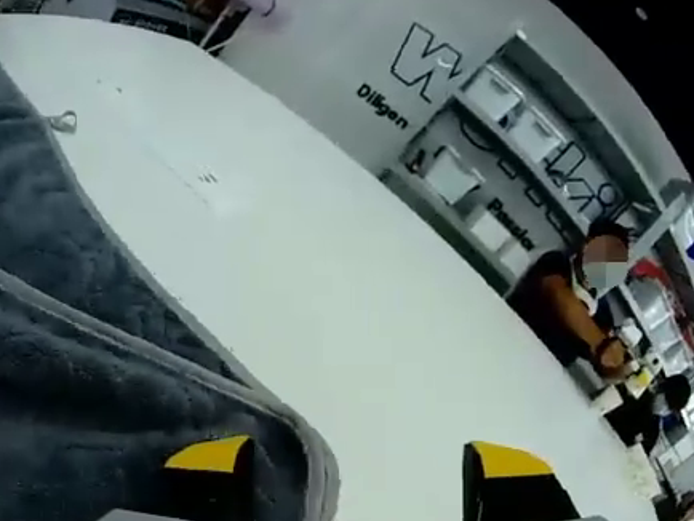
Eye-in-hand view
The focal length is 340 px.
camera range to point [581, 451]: 17.0 inches.
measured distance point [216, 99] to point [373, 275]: 15.9 inches.
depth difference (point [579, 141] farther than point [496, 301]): 49.5 inches.
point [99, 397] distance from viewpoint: 4.0 inches.
